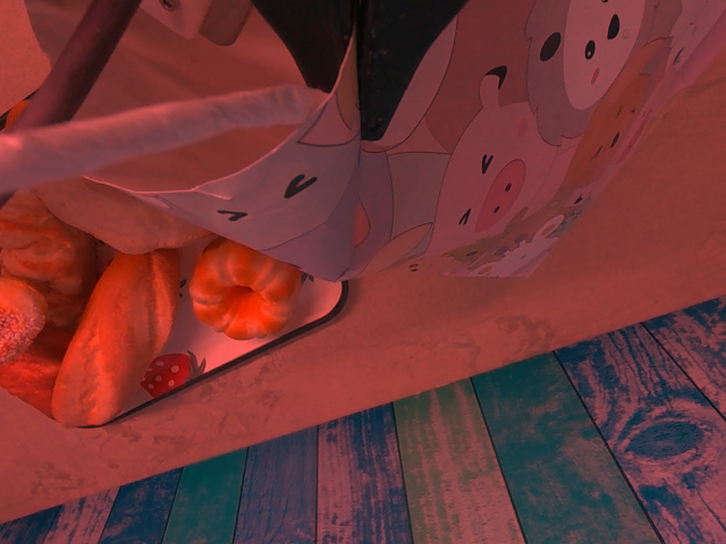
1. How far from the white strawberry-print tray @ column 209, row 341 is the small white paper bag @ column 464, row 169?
roughly 35.3cm
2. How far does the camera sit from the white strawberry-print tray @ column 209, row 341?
Close to 43.2cm.
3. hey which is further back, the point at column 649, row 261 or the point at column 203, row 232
That would be the point at column 649, row 261.
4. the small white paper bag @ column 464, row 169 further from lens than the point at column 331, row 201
yes
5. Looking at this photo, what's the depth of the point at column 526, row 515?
It's about 37.3cm away.
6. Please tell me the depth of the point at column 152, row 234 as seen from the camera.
Roughly 30.5cm from the viewpoint.
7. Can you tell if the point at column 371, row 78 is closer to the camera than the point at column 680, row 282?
yes
